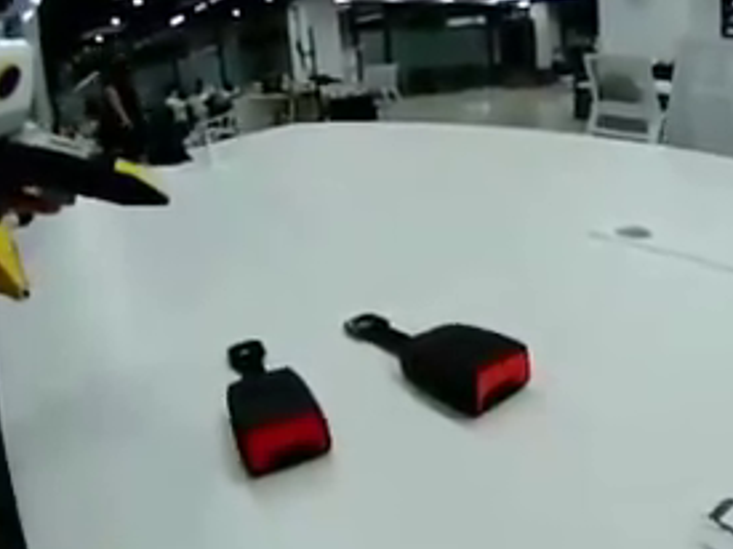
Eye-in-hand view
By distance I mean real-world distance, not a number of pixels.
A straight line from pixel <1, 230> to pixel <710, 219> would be 70 cm long.
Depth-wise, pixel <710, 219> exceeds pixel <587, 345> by 23 cm.
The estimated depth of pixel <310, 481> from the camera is 28 cm.
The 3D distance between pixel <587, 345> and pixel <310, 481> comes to 21 cm.
